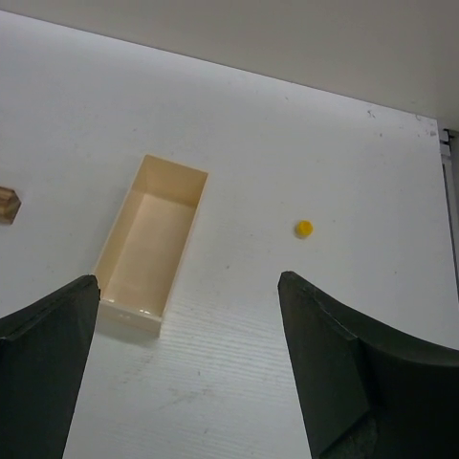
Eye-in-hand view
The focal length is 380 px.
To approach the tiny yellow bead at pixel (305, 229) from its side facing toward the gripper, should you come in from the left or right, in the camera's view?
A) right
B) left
B) left
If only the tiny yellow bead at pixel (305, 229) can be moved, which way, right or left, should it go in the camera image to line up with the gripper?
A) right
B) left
B) left
